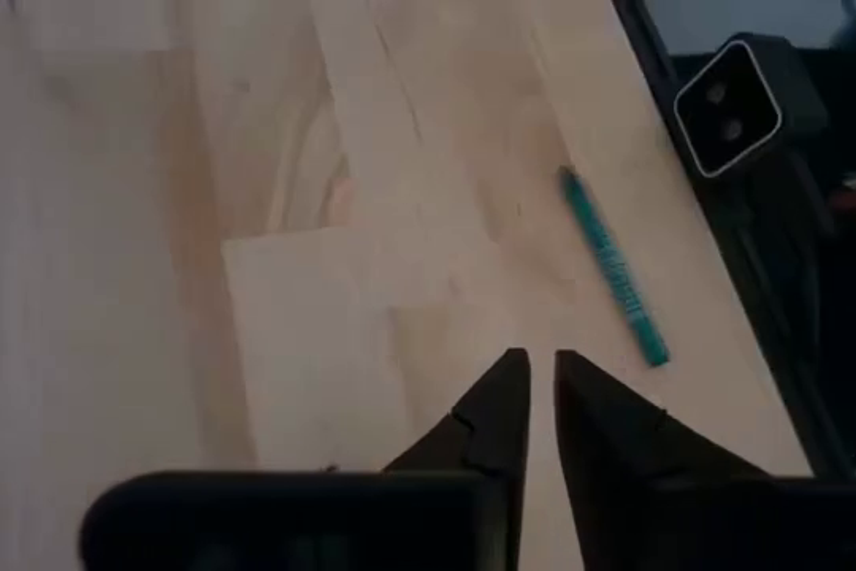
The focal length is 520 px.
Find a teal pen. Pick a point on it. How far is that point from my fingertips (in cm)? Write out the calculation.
Where the fingertips would meet: at (550, 379), depth ≈ 11.0 cm
Teal pen: at (596, 235), depth ≈ 21.8 cm
Forward = object depth − fingertip depth = 21.8 − 11.0 = 10.8 cm
Right of the fingertips ≈ 3.0 cm
Down from the fingertips ≈ -4.2 cm
Distance = √(forward² + right² + down²) = √(10.8² + 3.0² + (-4.2)²) = 12.0 cm
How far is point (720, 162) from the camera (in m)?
0.222
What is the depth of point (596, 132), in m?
0.240
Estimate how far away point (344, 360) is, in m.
0.173
